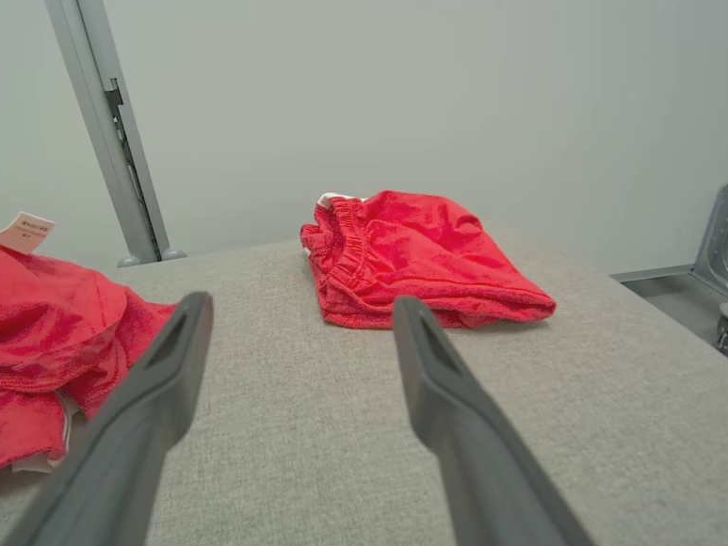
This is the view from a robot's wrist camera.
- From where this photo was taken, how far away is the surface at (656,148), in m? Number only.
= 0.790
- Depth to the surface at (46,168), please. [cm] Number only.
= 58.8
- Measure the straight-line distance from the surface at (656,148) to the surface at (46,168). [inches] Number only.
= 36.6
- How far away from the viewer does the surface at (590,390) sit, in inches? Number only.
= 10.2
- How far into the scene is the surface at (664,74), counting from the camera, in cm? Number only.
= 72.9
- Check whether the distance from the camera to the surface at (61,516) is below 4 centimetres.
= Nope
